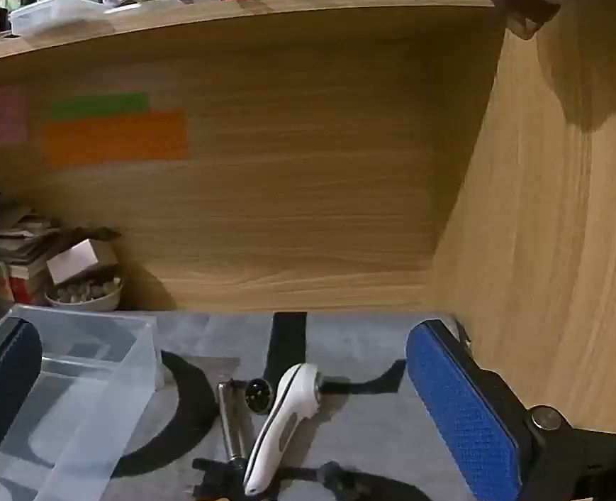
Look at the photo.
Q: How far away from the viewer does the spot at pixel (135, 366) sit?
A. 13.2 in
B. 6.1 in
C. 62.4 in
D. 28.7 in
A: A
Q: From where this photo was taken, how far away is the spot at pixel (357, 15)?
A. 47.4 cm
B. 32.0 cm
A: B
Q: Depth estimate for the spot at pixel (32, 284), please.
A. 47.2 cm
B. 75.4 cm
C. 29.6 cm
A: A
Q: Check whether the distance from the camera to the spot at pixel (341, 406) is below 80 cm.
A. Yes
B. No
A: A
